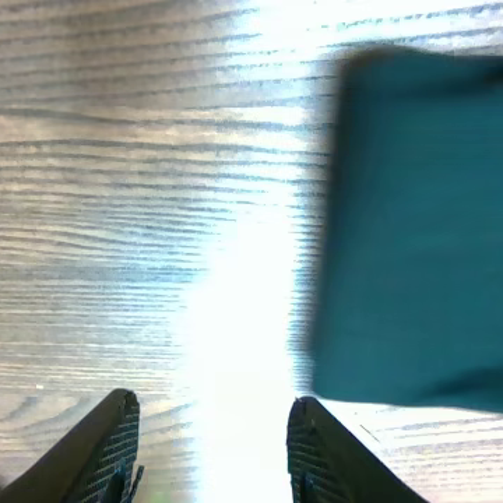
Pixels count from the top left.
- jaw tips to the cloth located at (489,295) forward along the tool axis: 4.5 inches
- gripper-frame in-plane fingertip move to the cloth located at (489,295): Right 5.1 inches, then down 1.6 inches
